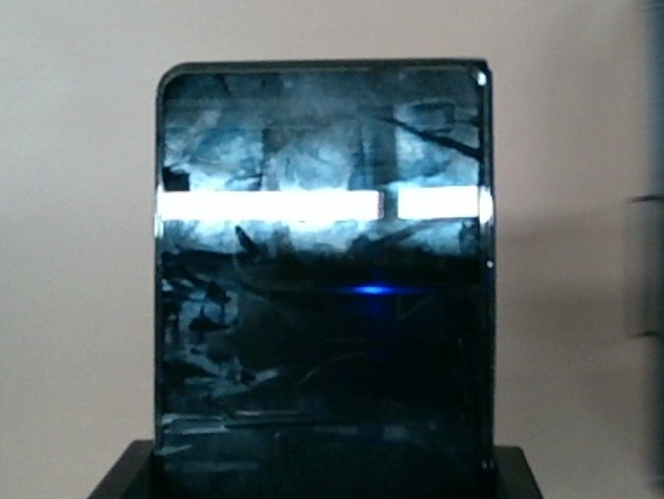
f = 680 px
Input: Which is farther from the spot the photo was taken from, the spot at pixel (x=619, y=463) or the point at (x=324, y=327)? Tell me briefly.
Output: My answer is the spot at pixel (x=619, y=463).
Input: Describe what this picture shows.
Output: A glossy, smudged black panel with bright reflections and a small blue glow stands upright between dark pieces at the bottom, in front of a plain beige background.
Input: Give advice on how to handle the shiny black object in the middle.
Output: Hold it gently by its side edges to avoid scratching or smudging the glossy face.
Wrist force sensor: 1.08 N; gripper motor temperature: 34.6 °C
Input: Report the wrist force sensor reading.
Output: The wrist force sensor reads 1.08 N.
